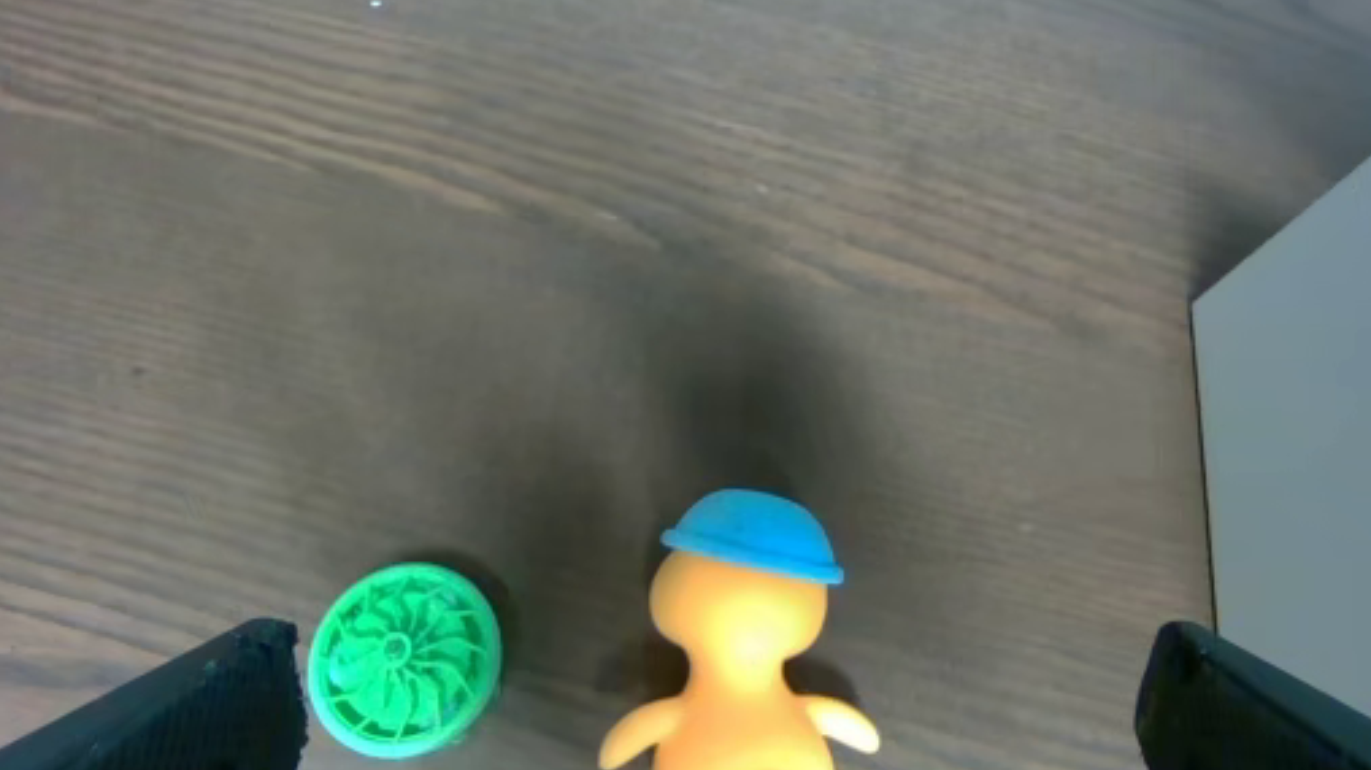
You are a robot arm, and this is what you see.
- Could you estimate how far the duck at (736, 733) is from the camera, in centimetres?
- 22.8 centimetres
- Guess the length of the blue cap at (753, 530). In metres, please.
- 0.044 metres
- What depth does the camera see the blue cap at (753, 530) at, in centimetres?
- 24.9 centimetres
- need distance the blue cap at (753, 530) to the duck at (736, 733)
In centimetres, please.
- 5.4 centimetres
